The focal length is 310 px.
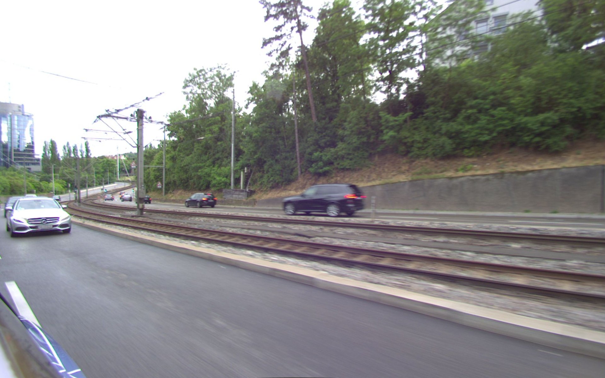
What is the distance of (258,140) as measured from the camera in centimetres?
2977

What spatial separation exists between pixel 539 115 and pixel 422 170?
274 inches

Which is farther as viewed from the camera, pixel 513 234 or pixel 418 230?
pixel 418 230

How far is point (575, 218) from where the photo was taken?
1483 centimetres

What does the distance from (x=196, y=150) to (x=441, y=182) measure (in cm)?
3138

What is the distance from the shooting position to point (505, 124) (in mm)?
19211

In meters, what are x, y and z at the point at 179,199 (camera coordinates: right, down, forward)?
(-17.03, 1.61, 45.19)

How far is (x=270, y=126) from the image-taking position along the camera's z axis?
90.4 feet

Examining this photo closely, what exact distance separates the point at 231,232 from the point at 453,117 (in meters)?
18.1

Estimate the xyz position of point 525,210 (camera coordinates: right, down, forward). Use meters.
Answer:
(12.00, 1.18, 16.59)

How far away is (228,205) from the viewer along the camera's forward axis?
1331 inches

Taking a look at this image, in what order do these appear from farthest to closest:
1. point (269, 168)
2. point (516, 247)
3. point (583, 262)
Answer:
point (269, 168) → point (516, 247) → point (583, 262)

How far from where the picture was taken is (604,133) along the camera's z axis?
54.8ft

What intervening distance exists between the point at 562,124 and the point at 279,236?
18.2 metres

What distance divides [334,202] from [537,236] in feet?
31.0

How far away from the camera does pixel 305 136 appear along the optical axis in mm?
33443

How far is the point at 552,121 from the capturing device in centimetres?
1682

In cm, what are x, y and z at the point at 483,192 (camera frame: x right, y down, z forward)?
(1053, 26, 1782)

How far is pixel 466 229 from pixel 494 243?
2575 mm

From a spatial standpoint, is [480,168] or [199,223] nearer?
[199,223]

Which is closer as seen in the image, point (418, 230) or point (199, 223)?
point (418, 230)

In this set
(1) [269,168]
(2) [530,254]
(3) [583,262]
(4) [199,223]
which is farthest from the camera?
(1) [269,168]

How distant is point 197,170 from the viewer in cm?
4041
